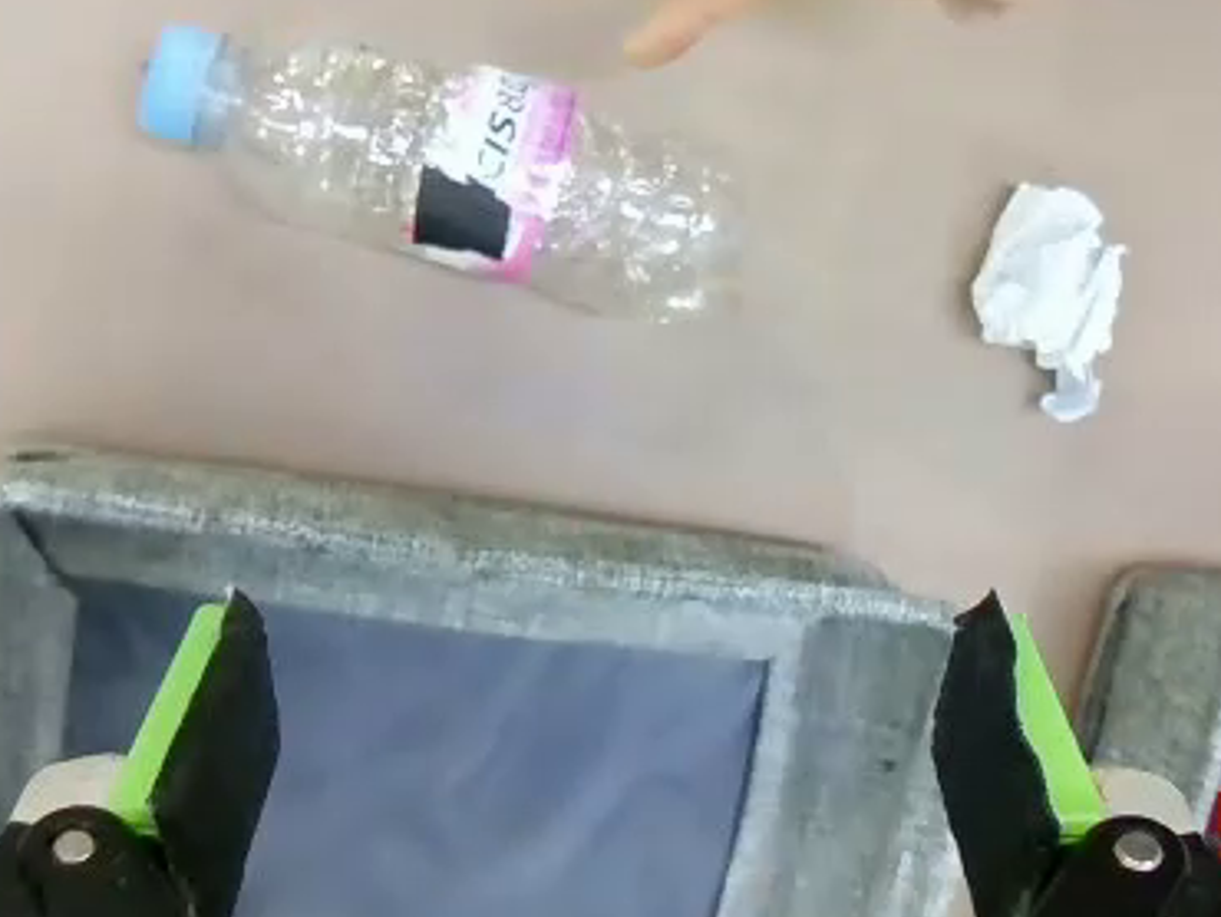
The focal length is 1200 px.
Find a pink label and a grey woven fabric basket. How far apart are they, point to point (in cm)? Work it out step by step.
Pink label: at (499, 150), depth: about 32.1 cm
Grey woven fabric basket: at (843, 869), depth: about 33.5 cm
Gap in the image plane: about 23.6 cm
Depth gap = 33.5 - 32.1 = 1.4 cm
Total distance = sqrt(gap in the image plane^2 + depth gap^2) = sqrt(23.6^2 + 1.4^2) = 23.6 cm
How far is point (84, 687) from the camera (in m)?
0.331
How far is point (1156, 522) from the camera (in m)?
0.428
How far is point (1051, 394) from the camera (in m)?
0.416
